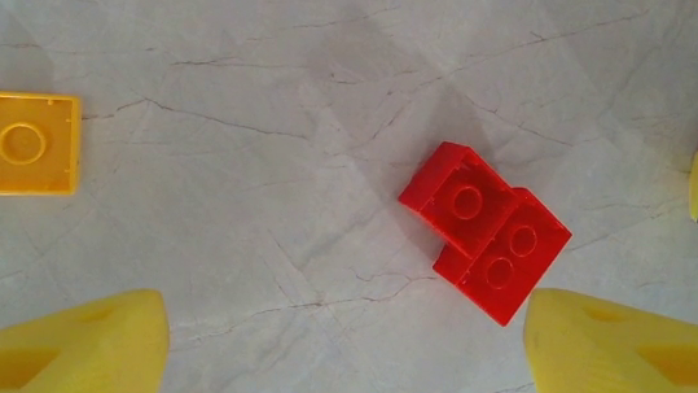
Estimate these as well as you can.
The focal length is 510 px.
**If something is placed just left of the yellow tile at [20, 138] in the picture, is it on the side of the yellow tile at [20, 138] that faces the red lego brick at [457, 193]?
1) no
2) yes**
1) no

**If you were moving the red lego brick at [457, 193] instead, would you move it left or right, as the camera sees it, to put it dead centre?
1) left
2) right**
1) left

